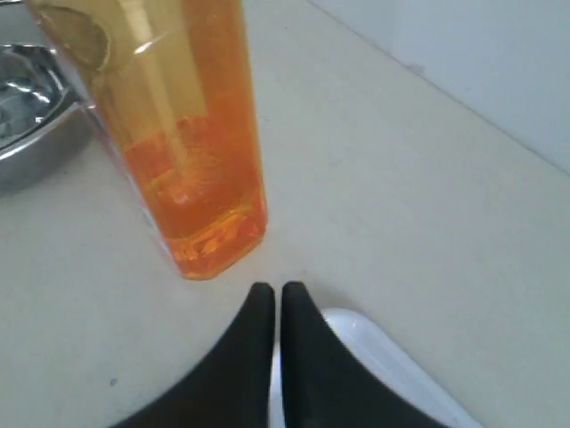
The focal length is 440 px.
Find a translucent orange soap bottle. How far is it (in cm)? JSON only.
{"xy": [163, 64], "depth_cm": 17.5}
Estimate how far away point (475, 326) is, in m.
0.283
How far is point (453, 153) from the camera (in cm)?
37.1
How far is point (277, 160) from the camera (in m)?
0.377
